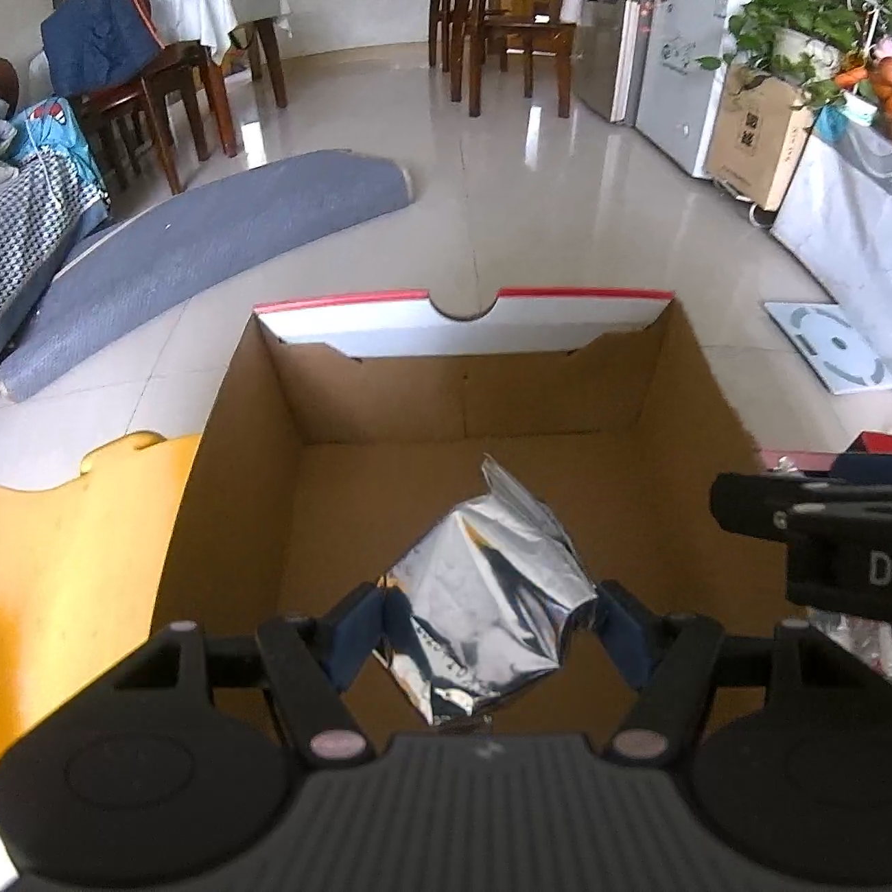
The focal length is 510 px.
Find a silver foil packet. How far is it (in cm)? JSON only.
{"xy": [485, 602], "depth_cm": 13.8}
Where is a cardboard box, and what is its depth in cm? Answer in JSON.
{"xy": [764, 128], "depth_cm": 94.0}
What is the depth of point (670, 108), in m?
1.301
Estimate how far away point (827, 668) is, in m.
0.072
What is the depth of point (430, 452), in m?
0.336
